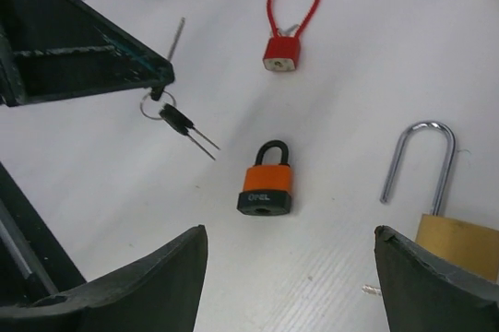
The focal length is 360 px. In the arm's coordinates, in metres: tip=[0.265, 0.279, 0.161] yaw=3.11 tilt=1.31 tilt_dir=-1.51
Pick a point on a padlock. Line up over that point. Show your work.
Padlock: at (265, 195)
Where the gripper would land: (356, 285)
Gap right in the image: about -0.066 m
Gap up in the image: about 0.073 m
Image right, in the arm's axes = (cos(yaw), sin(yaw)) = (cos(3.11), sin(3.11)) = (-1.000, 0.032)
Image up, in the arm's axes = (-sin(yaw), cos(yaw)) = (-0.032, -1.000)
Move = gap right * image right + gap up * image up = -0.066 * (-1.000, 0.032) + 0.073 * (-0.032, -1.000) = (0.064, -0.075) m
Target = tip + move = (0.265, 0.279) + (0.064, -0.075) = (0.329, 0.204) m
Length of the move = sqrt(0.064^2 + (-0.075)^2) = 0.099 m
Lined up before moving (within 0.02 m)? 0.099 >= 0.02, so no
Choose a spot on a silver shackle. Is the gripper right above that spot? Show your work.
Silver shackle: at (431, 125)
Where the gripper would land: (356, 285)
Gap right in the image: about 0.073 m
Gap up in the image: about 0.125 m
Image right, in the arm's axes = (cos(yaw), sin(yaw)) = (cos(3.11), sin(3.11)) = (-1.000, 0.032)
Image up, in the arm's axes = (-sin(yaw), cos(yaw)) = (-0.032, -1.000)
Move = gap right * image right + gap up * image up = 0.073 * (-1.000, 0.032) + 0.125 * (-0.032, -1.000) = (-0.077, -0.123) m
Target = tip + move = (0.265, 0.279) + (-0.077, -0.123) = (0.188, 0.156) m
Length of the move = sqrt((-0.077)^2 + (-0.123)^2) = 0.145 m
Lined up (within 0.02 m)? 0.145 >= 0.02, so no
